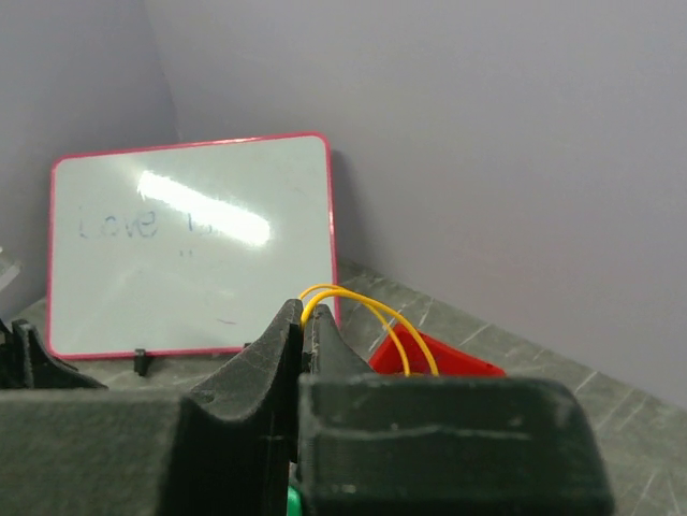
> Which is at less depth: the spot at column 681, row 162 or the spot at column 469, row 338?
the spot at column 681, row 162
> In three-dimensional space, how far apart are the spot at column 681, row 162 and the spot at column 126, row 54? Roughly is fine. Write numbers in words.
seventy-eight centimetres
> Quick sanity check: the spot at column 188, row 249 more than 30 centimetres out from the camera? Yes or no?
yes
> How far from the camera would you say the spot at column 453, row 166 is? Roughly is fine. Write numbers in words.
sixty centimetres
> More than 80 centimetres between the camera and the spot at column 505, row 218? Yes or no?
no
